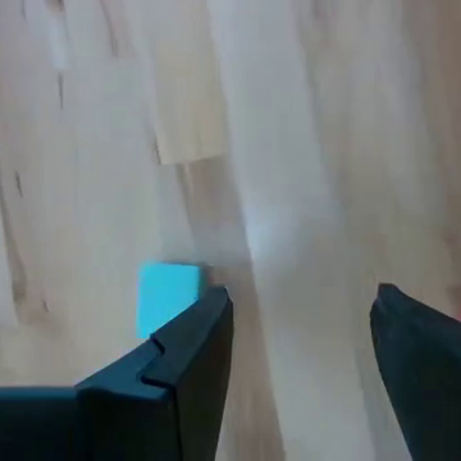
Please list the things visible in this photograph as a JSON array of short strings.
["light-blue block", "two dark gripper fingers", "light wood-grain surface"]
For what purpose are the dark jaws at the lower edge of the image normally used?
Grasping and holding objects
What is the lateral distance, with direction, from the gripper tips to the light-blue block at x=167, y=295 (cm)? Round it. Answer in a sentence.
The left/right gap between the gripper fingers and the light-blue block at x=167, y=295 measures 6 cm left.
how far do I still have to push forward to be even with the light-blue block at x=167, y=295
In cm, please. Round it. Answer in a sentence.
Along the tool axis, the light-blue block at x=167, y=295 sits beyond the tool tip by 8 cm.
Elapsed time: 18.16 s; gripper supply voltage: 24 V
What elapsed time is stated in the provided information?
18.16 s
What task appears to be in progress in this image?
Possibly reaching to pick up an object
